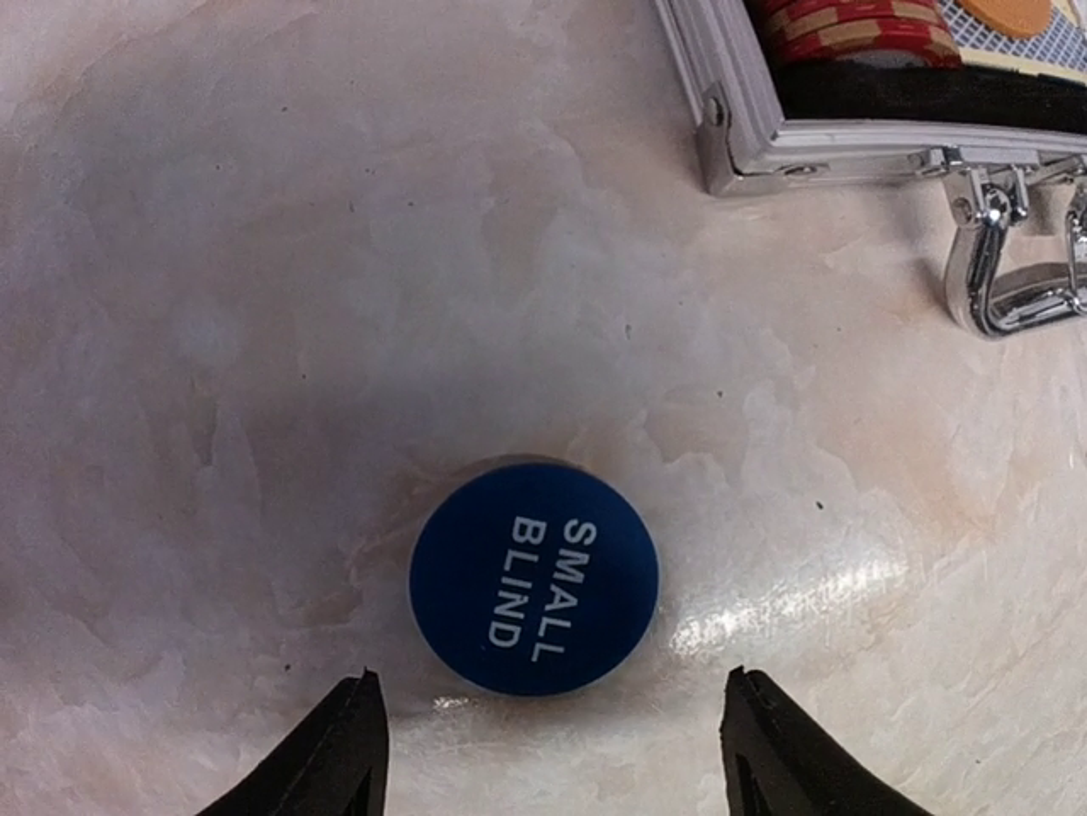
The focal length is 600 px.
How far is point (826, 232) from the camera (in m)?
0.118
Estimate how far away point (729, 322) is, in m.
0.117
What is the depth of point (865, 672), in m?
0.123
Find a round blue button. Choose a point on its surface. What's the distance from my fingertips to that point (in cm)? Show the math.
Where the fingertips would meet: pixel (552, 706), depth ≈ 9.4 cm
Round blue button: pixel (534, 582), depth ≈ 11.4 cm
Ahead = object depth - fingertip depth = 11.4 - 9.4 = 2.0 cm
Right of the fingertips ≈ -0.3 cm
Down from the fingertips ≈ -1.7 cm
Straight-line distance = sqrt(ahead^2 + right^2 + down^2) = sqrt(2.0^2 + (-0.3)^2 + (-1.7)^2) = 2.6 cm
